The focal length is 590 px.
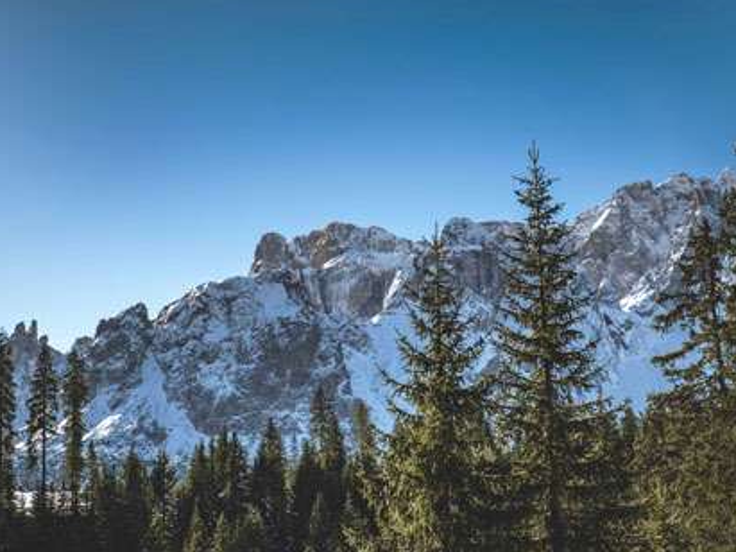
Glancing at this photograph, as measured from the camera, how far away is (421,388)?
1131cm

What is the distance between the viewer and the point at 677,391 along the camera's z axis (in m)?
18.9

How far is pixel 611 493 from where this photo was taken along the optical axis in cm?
1135

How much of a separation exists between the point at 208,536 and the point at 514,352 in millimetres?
44348

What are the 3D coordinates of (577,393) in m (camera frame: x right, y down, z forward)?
(4.12, 2.37, 12.30)

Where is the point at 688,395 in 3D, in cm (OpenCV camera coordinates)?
(959, 364, 1899)

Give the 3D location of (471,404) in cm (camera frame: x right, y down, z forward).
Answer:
(192, 245, 1145)

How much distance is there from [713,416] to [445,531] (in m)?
9.70

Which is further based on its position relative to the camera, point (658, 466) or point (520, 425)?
point (658, 466)

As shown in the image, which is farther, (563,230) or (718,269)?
(718,269)

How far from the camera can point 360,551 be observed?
11.8 metres

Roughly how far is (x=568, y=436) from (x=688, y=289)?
45.0ft

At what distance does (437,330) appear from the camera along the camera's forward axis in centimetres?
1174

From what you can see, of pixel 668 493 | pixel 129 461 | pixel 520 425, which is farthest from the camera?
pixel 129 461

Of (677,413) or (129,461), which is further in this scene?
(129,461)

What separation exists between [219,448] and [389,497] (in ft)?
183

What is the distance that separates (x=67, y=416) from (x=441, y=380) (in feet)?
148

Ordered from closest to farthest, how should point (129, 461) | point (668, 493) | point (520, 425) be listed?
point (520, 425)
point (668, 493)
point (129, 461)

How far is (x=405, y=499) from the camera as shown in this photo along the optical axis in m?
11.3

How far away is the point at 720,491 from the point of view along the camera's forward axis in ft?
50.6

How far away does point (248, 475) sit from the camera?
204ft

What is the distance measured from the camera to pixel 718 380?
18.6m

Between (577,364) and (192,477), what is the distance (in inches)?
2137
